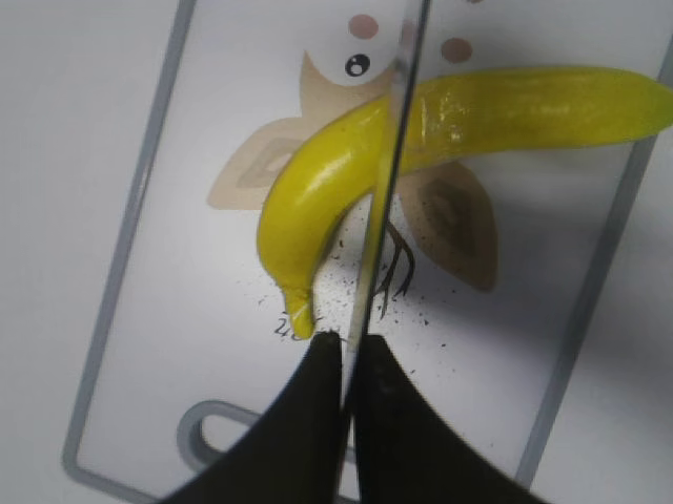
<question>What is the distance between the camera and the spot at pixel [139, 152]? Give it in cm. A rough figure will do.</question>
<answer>26 cm</answer>
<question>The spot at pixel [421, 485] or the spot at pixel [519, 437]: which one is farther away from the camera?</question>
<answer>the spot at pixel [519, 437]</answer>
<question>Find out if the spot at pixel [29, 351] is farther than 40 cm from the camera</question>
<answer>no</answer>
